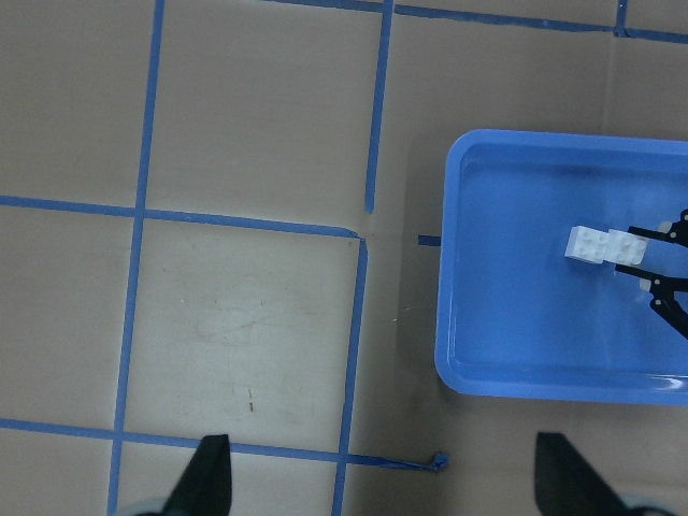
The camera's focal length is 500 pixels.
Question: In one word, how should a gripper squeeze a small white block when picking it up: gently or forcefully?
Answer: Gently

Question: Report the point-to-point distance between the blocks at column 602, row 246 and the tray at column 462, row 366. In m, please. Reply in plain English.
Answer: distance from the blocks at column 602, row 246 to the tray at column 462, row 366 is roughly 0.187 m

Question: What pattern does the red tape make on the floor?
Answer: The tape is blue, forming a grid.

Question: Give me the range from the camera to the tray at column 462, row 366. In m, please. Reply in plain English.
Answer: From where the picture was taken, the tray at column 462, row 366 is about 0.518 m away.

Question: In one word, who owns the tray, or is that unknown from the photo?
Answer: Unknown

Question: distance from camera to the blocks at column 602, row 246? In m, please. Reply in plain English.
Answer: Relative to the camera, the blocks at column 602, row 246 sits at a depth of 0.504 m.

